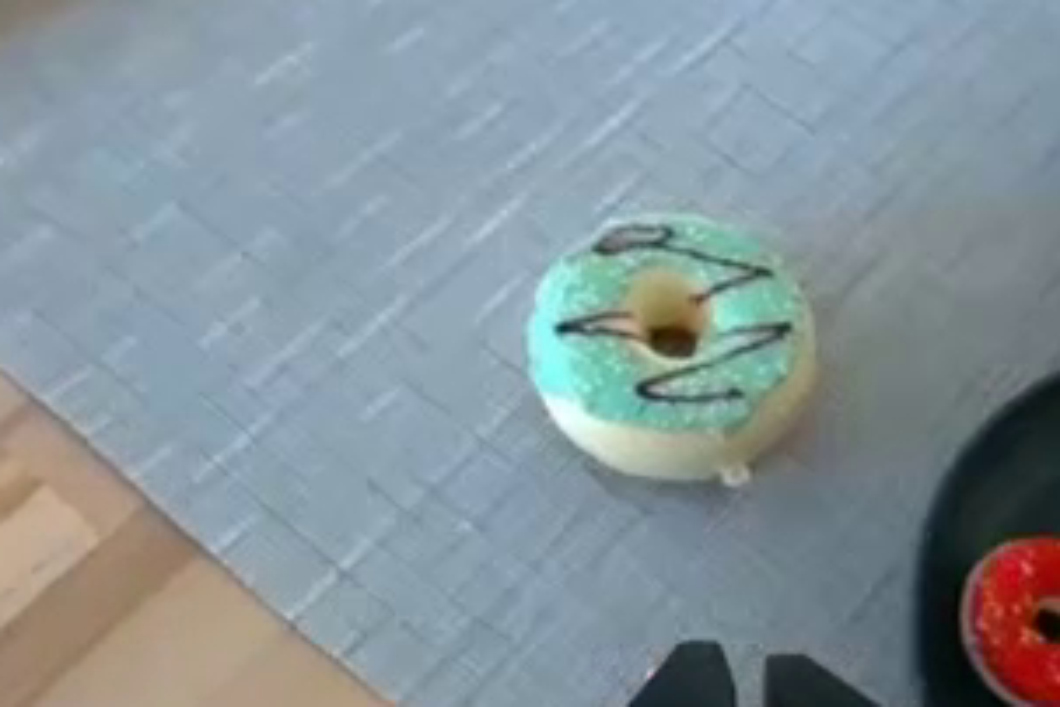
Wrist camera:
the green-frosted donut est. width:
7.6 centimeters
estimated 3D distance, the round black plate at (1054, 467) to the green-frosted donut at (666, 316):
12.3 centimeters
